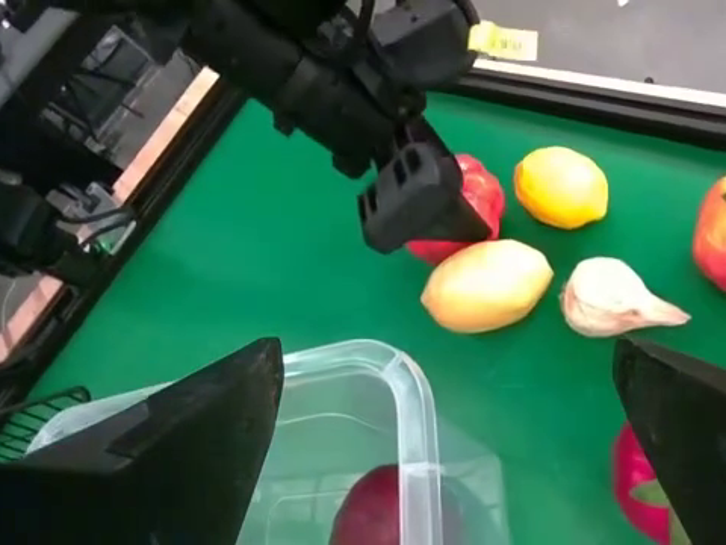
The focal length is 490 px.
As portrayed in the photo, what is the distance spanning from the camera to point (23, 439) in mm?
602

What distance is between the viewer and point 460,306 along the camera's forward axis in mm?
294

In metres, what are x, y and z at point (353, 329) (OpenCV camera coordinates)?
(-0.007, 0.045, 0.398)

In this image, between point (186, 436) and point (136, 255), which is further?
point (136, 255)

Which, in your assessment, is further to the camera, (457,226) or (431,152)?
(457,226)

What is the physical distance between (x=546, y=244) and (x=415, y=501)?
0.223m

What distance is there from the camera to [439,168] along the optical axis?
24.5cm

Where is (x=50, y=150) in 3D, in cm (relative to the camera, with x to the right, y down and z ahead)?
(-53.4, -20.9, 89.3)

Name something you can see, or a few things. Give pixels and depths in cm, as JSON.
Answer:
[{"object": "garlic bulb", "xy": [616, 295], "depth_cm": 25.4}]

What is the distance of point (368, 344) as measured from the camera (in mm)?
200

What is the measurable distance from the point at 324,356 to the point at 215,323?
317 mm

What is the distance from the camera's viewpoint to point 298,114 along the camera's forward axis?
0.263 metres

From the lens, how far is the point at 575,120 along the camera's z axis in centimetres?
36.2

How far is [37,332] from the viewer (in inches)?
26.44

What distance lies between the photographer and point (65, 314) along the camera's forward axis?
25.46 inches

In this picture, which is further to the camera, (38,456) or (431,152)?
(431,152)

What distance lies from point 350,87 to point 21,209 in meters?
0.454

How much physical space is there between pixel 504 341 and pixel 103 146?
3665mm
